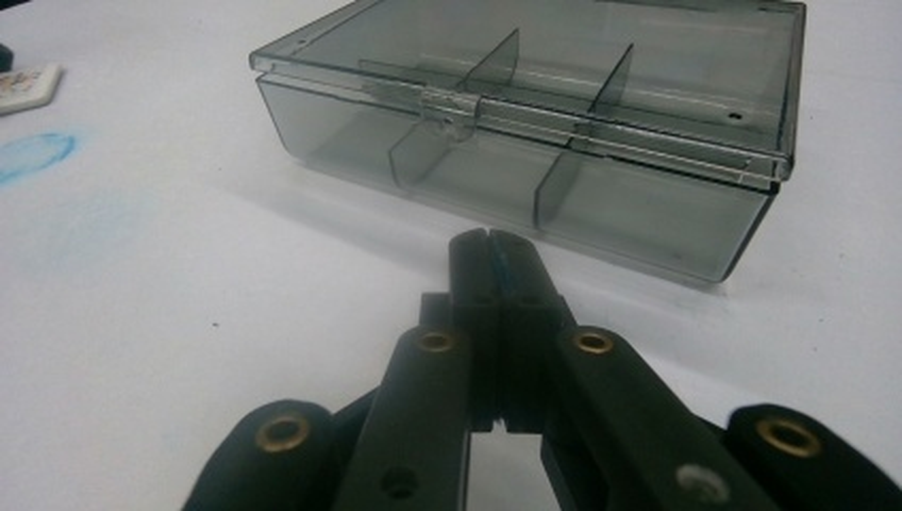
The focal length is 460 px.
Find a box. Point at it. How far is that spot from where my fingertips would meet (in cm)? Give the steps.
Where the fingertips would meet: at (486, 282), depth ≈ 11.2 cm
Box: at (583, 120), depth ≈ 12.9 cm
Ahead = object depth - fingertip depth = 12.9 - 11.2 = 1.7 cm
Right of the fingertips ≈ 2.8 cm
Down from the fingertips ≈ -4.4 cm
Total distance = √(ahead² + right² + down²) = √(1.7² + 2.8² + (-4.4)²) = 5.5 cm
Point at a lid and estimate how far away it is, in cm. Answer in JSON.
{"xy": [652, 81], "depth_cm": 22.5}
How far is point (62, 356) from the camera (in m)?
0.151
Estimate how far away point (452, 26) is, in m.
0.260
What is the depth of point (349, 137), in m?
0.181
